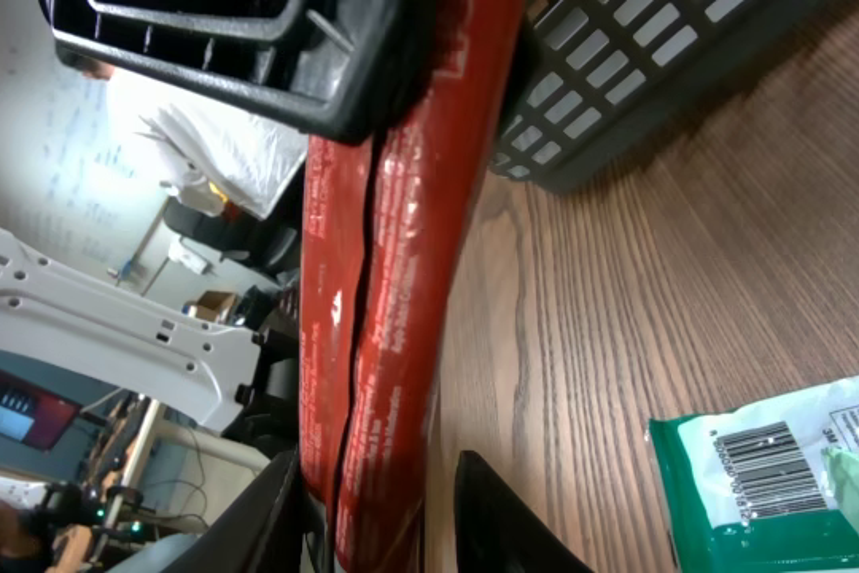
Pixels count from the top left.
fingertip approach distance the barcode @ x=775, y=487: 9 centimeters
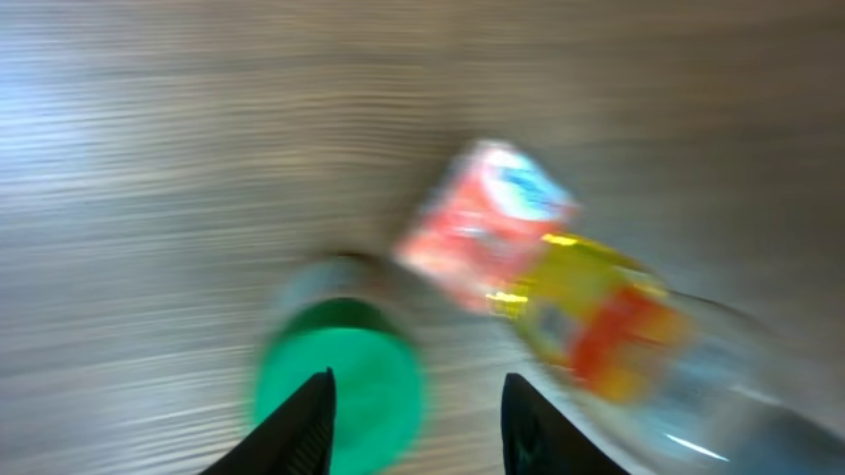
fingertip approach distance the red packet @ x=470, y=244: 11 centimeters
